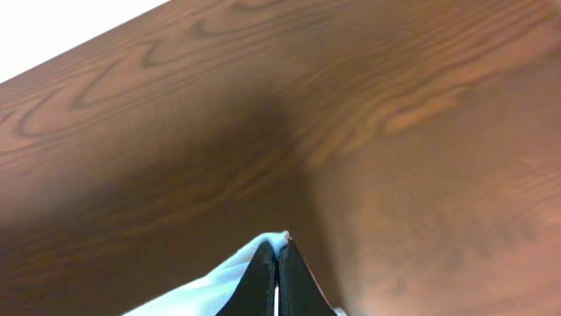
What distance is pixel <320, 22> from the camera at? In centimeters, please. 42.3
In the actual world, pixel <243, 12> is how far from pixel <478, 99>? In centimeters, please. 35.0
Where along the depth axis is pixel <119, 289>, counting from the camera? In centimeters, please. 39.9
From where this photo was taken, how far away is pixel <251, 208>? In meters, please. 0.390
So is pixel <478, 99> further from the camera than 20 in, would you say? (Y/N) N
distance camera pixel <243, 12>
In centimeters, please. 44.7
